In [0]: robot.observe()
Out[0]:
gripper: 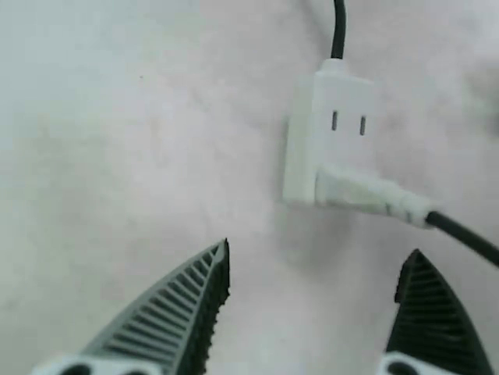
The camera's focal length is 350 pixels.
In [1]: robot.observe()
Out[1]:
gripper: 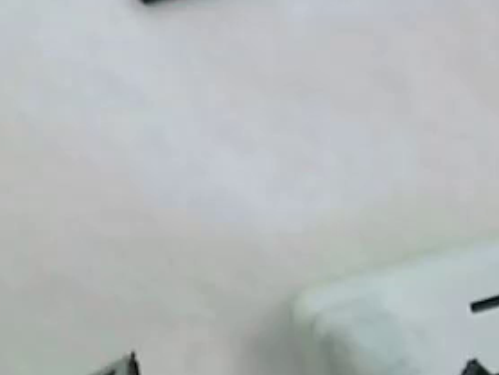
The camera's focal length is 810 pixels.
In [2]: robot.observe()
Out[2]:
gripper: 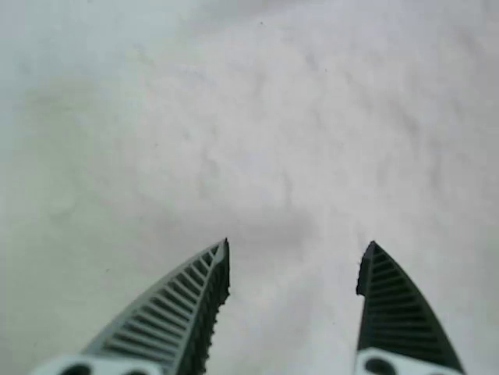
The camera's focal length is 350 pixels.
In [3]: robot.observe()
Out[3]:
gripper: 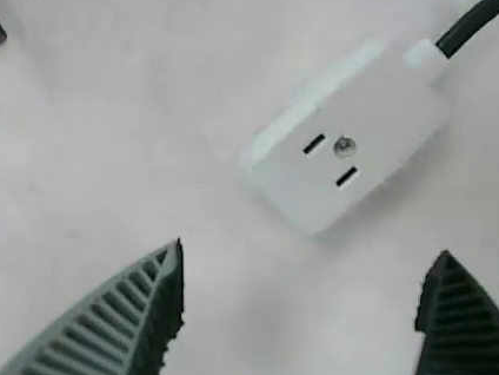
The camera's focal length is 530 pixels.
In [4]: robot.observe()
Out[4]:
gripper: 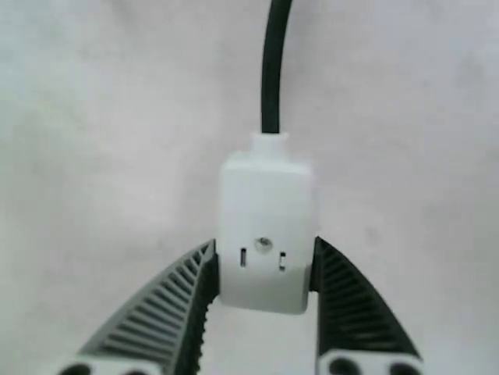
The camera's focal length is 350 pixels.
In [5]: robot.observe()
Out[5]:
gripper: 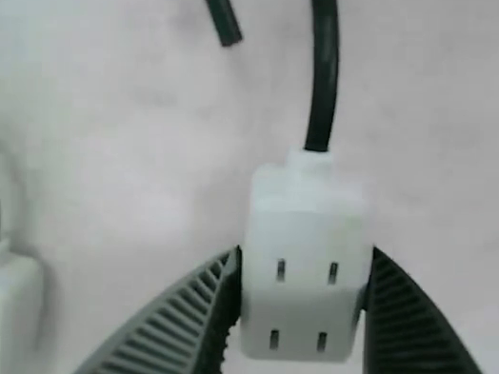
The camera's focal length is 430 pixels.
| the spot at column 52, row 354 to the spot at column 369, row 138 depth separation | 40 millimeters |
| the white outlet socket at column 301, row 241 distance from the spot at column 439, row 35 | 59 millimeters |
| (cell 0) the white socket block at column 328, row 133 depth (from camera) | 137 millimeters |
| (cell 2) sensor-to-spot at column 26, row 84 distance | 173 millimeters |
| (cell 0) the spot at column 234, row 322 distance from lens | 154 millimeters |
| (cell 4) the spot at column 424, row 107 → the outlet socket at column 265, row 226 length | 72 millimeters |
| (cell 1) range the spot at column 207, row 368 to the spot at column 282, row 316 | 18 millimeters |
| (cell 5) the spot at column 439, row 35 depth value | 101 millimeters |
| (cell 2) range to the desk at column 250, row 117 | 155 millimeters |
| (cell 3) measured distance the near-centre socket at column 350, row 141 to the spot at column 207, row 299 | 73 millimeters |
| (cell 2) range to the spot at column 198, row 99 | 159 millimeters |
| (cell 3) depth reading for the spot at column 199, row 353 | 186 millimeters |
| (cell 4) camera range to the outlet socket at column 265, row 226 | 104 millimeters |
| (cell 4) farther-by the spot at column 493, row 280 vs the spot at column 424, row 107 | 27 millimeters |
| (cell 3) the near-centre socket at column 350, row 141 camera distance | 142 millimeters |
